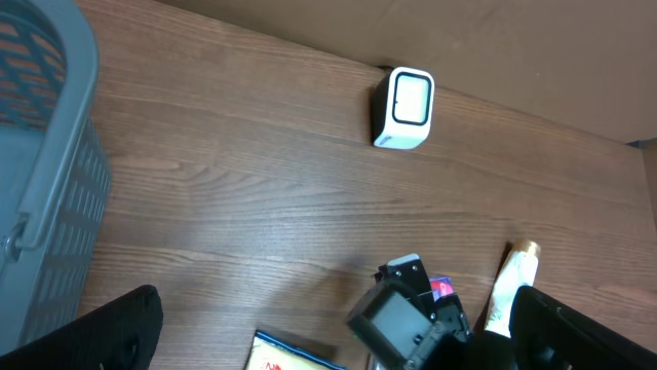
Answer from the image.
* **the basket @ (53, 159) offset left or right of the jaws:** left: 168 mm
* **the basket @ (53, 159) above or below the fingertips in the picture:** above
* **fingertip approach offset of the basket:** 117 mm
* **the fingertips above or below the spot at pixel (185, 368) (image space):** above
